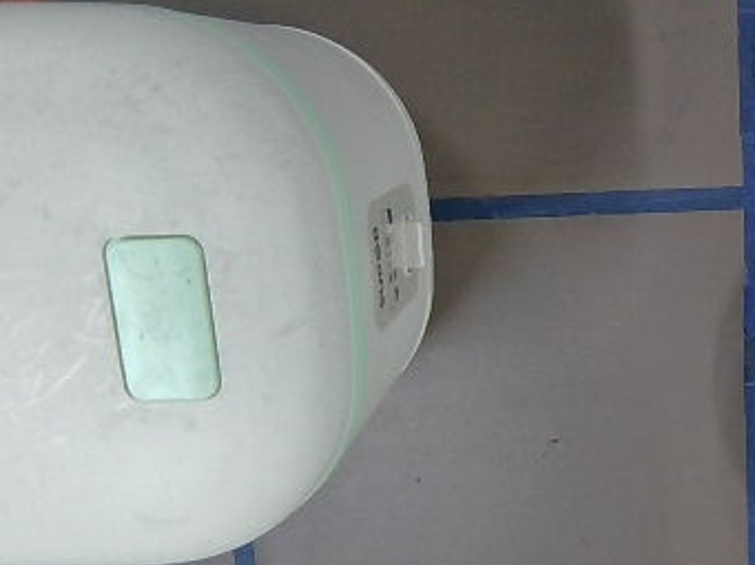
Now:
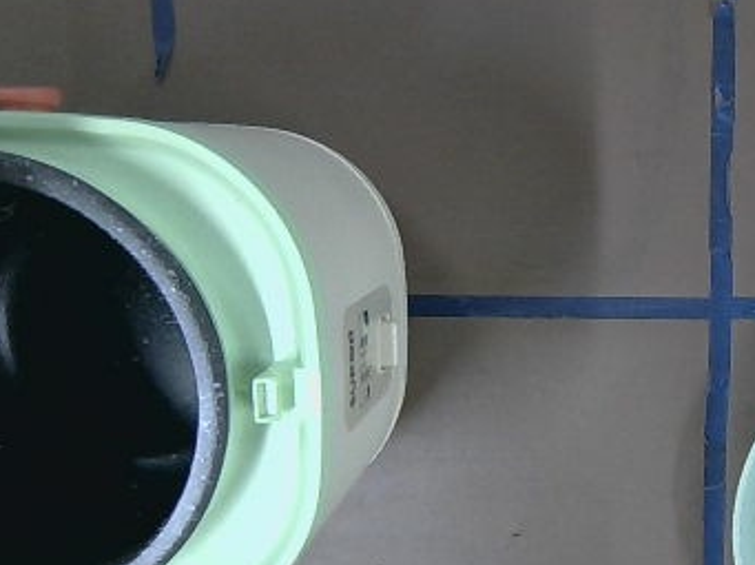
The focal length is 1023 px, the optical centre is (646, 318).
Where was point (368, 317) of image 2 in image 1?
[392, 216]
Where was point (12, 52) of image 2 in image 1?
out of view
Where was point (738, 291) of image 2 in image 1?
out of view
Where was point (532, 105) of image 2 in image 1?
out of view
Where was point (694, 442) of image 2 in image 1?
[732, 337]
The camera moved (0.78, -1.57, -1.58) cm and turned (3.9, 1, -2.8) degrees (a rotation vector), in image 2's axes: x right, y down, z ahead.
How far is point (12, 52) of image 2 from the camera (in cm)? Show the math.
Match in image 1: out of view, so can't triangulate
Depth by eye ≈ 44.6 cm
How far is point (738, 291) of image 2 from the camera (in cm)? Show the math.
Match in image 1: out of view, so can't triangulate
Depth by eye ≈ 45.9 cm
